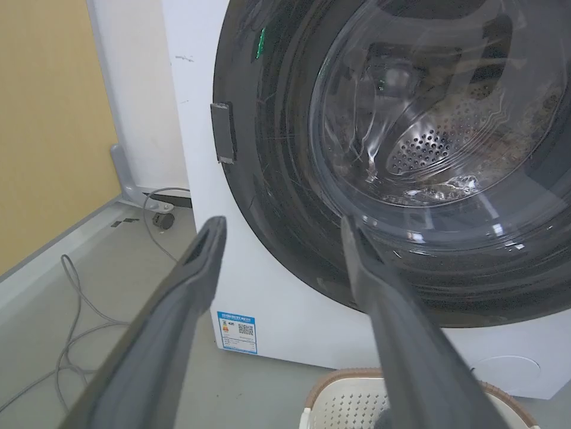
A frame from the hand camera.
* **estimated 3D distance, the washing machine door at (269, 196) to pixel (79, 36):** 82.4 centimetres
